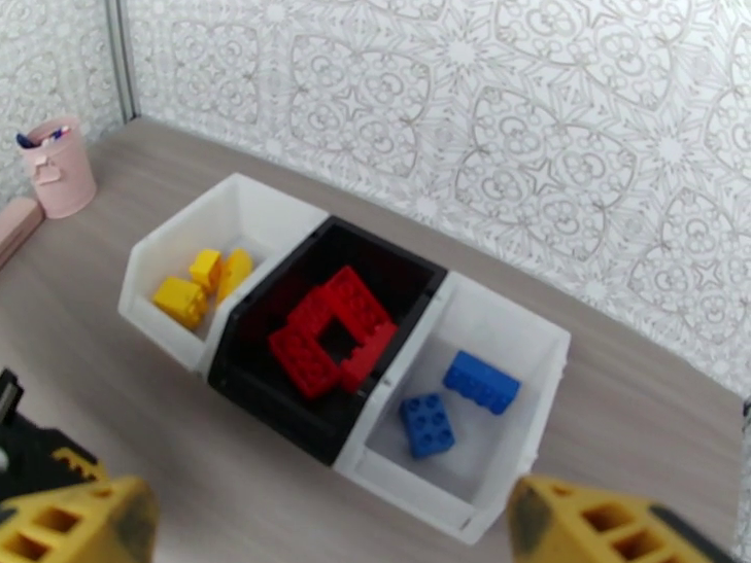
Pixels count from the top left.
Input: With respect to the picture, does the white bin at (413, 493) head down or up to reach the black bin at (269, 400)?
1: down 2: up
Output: 2: up
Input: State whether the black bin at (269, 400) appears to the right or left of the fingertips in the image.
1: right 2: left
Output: 2: left
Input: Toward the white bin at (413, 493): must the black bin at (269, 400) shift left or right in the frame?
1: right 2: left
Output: 1: right
